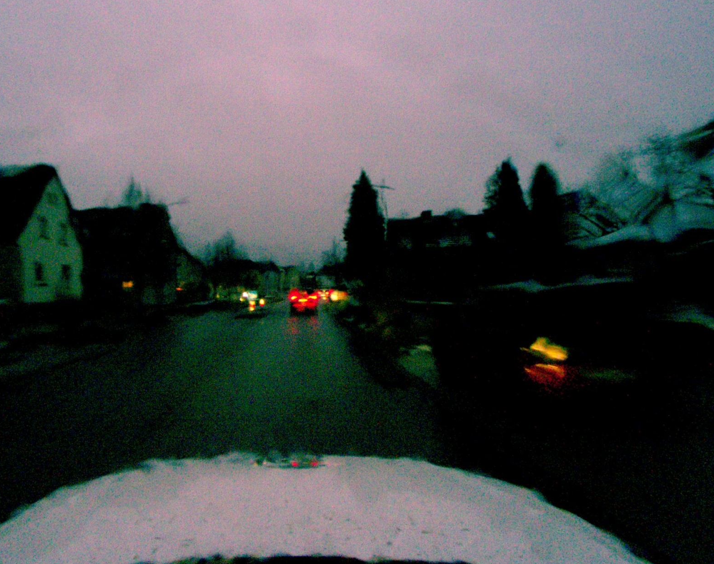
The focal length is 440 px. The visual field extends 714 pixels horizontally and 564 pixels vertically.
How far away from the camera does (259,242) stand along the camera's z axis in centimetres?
2553

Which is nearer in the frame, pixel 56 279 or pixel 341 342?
pixel 341 342

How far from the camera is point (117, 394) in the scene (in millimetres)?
6429

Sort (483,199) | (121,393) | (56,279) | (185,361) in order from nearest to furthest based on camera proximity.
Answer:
(121,393) < (185,361) < (56,279) < (483,199)

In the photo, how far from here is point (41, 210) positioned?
24.5 m

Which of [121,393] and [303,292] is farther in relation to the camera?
[303,292]

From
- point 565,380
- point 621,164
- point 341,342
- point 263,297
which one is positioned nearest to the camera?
point 565,380

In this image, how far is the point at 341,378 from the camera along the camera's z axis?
7.62 metres

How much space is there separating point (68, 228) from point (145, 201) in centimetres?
804

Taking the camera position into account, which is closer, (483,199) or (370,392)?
(370,392)

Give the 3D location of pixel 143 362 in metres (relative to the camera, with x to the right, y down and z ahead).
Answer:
(-4.90, 1.83, 9.39)

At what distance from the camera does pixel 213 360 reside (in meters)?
9.49

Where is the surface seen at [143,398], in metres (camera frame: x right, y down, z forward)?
(-3.19, 1.71, 6.13)

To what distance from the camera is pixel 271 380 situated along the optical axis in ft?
24.2

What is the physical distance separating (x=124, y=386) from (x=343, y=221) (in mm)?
33226

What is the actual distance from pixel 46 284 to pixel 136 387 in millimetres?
23655

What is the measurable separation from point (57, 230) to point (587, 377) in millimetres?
31004

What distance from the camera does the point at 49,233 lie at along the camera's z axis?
998 inches

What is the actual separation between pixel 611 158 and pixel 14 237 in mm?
26758

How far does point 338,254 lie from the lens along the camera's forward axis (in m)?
40.6

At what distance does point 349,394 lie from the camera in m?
6.58

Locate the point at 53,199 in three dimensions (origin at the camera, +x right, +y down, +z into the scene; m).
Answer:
(-19.91, -5.40, 26.05)

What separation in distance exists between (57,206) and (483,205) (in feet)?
141
